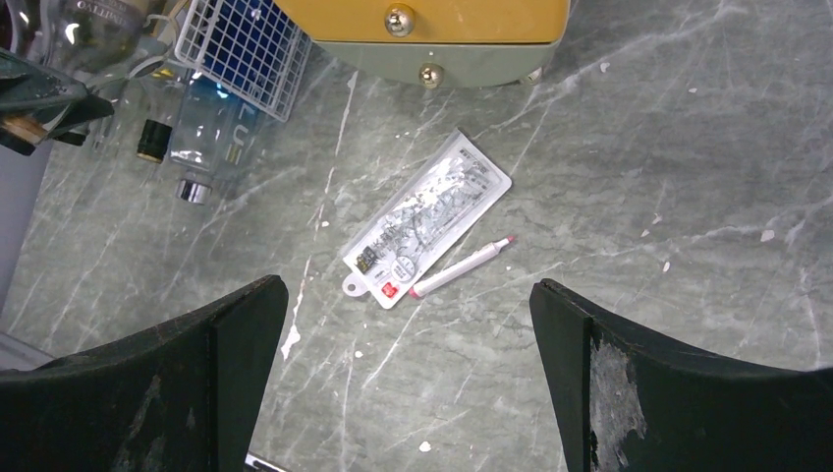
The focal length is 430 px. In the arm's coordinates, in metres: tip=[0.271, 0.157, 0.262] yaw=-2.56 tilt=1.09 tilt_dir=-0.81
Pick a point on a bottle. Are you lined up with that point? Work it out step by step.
Bottle: at (218, 118)
Spot straight below the gripper: (511, 305)
Gap right in the picture: about -0.299 m
Gap up in the picture: about 0.201 m
Picture right, in the arm's axes = (cos(yaw), sin(yaw)) = (cos(-2.56), sin(-2.56)) = (-0.836, -0.549)
Picture up, in the arm's axes = (-sin(yaw), cos(yaw)) = (0.549, -0.836)
Move = gap right * picture right + gap up * picture up = -0.299 * (-0.836, -0.549) + 0.201 * (0.549, -0.836) = (0.360, -0.004) m
Goal = tip + move = (0.271, 0.157) + (0.360, -0.004) = (0.631, 0.153) m
Distance to move = sqrt(0.360^2 + (-0.004)^2) = 0.360 m
Lined up (within 0.02 m)? 0.360 >= 0.02, so no
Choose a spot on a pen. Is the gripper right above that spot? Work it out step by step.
Pen: at (426, 285)
Spot straight below the gripper: (511, 305)
Gap right in the picture: about -0.077 m
Gap up in the picture: about 0.019 m
Picture right, in the arm's axes = (cos(yaw), sin(yaw)) = (cos(-2.56), sin(-2.56)) = (-0.836, -0.549)
Picture up, in the arm's axes = (-sin(yaw), cos(yaw)) = (0.549, -0.836)
Move = gap right * picture right + gap up * picture up = -0.077 * (-0.836, -0.549) + 0.019 * (0.549, -0.836) = (0.075, 0.026) m
Goal = tip + move = (0.271, 0.157) + (0.075, 0.026) = (0.346, 0.183) m
Distance to move = sqrt(0.075^2 + 0.026^2) = 0.079 m
Lined up (within 0.02 m)? 0.079 >= 0.02, so no
